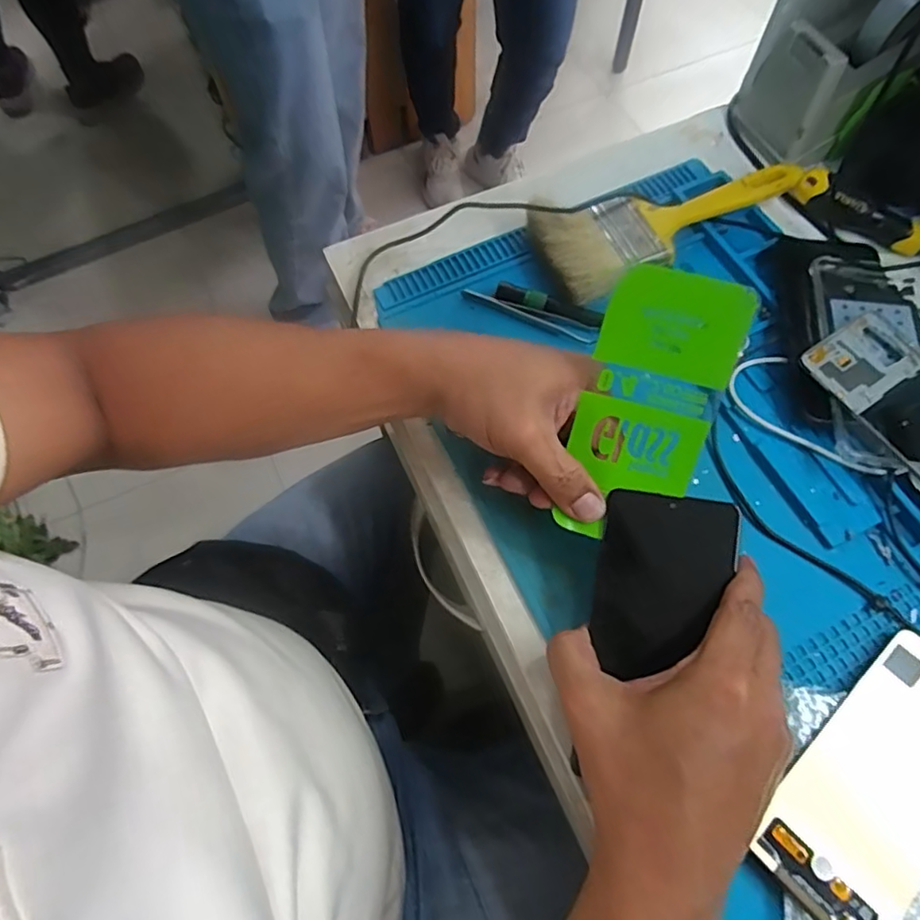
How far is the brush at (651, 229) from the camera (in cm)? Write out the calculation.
Opposite edges: (530, 238), (829, 183)
True size across the view ≈ 23.7 cm
Size in the image = √((829 - 530)² + (238 - 183)²) = 304 px
Focal length ≈ 580 px
Depth = focal length · true size / size in the image = 580 · 23.7 / 304 = 45.2 cm
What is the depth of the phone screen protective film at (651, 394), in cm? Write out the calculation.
Opposite edges: (685, 271), (604, 496)
True size across the view ≈ 13.0 cm
Size in the image = √((685 - 604)² + (496 - 271)²) = 239 px
Depth = focal length · true size / size in the image = 580 · 13.0 / 239 = 31.5 cm
